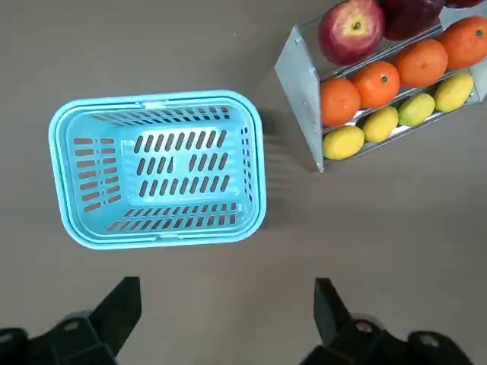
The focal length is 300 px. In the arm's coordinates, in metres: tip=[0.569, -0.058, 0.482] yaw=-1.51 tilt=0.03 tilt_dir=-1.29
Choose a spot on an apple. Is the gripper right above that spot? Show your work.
Apple: pixel (351, 30)
Spot straight below the gripper: (239, 183)
Gap right in the picture ≈ 0.137 m
Gap up in the picture ≈ 0.213 m
Picture right, in the arm's axes = (cos(yaw), sin(yaw)) = (cos(-1.51), sin(-1.51)) = (0.061, -0.998)
Picture up, in the arm's axes = (-sin(yaw), cos(yaw)) = (0.998, 0.061)
Move = gap right × picture right + gap up × picture up = 0.137 × (0.061, -0.998) + 0.213 × (0.998, 0.061) = (0.221, -0.124) m
New position = tip + move = (0.569, -0.058) + (0.221, -0.124) = (0.790, -0.182) m
Length of the move = √(0.221² + (-0.124)²) = 0.253 m
Lined up (within 0.02 m)? 0.253 ≥ 0.02, so no
